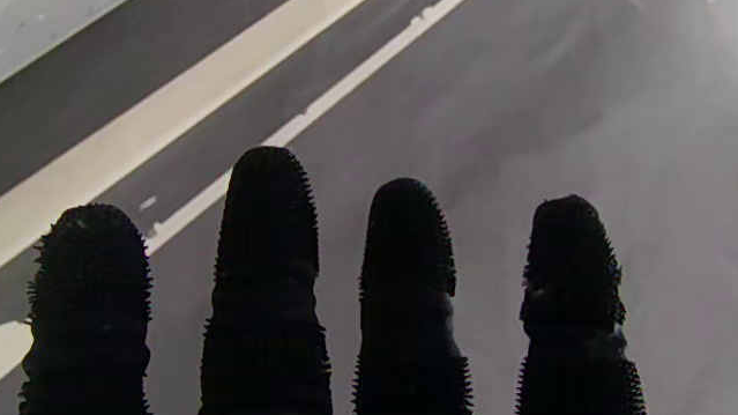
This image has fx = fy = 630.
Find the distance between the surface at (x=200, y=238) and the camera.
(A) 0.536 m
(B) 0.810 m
A
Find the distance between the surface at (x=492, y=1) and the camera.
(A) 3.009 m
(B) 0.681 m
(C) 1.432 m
B
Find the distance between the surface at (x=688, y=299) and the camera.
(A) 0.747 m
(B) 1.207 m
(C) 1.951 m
A
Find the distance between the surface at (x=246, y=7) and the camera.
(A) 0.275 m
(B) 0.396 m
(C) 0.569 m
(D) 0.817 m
C
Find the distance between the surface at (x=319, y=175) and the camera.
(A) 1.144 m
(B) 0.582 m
B
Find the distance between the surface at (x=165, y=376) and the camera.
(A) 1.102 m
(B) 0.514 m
B
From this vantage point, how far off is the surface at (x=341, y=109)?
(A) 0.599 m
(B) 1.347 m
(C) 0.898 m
A
